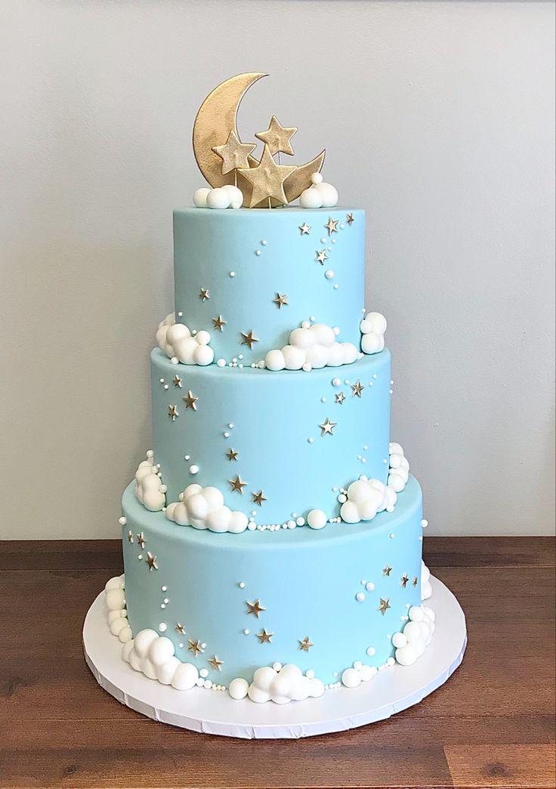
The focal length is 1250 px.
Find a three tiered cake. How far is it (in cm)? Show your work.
Location: (271, 448)
Opposite edges: (257, 73), (280, 703)
Apparent size = √((280 - 257)² + (703 - 73)²) = 630 px
True size ≈ 54.5 cm
Distance from the camera = focal length · true size / apparent size = 1250 · 54.5 / 630 = 108.1 cm
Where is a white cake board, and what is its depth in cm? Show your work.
Location: (279, 716)
Opposite edges: (99, 684), (455, 668)
Apparent size = √((455 - 99)² + (684 - 668)²) = 356 px
True size ≈ 30.8 cm
Distance from the camera = focal length · true size / apparent size = 1250 · 30.8 / 356 = 108.1 cm
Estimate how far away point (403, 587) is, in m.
1.126
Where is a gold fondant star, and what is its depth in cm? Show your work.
Location: (267, 180)
Opposite edges: (267, 146), (268, 206)
Apparent size = √((268 - 267)² + (206 - 146)²) = 60 px
True size ≈ 5.2 cm
Distance from the camera = focal length · true size / apparent size = 1250 · 5.2 / 60 = 108.3 cm
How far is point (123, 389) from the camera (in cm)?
135.7
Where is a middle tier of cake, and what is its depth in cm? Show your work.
Location: (272, 432)
Opposite edges: (153, 432), (387, 434)
Apparent size = √((387 - 153)² + (434 - 432)²) = 234 px
True size ≈ 20.2 cm
Distance from the camera = focal length · true size / apparent size = 1250 · 20.2 / 234 = 107.9 cm
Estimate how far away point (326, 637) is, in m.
1.078
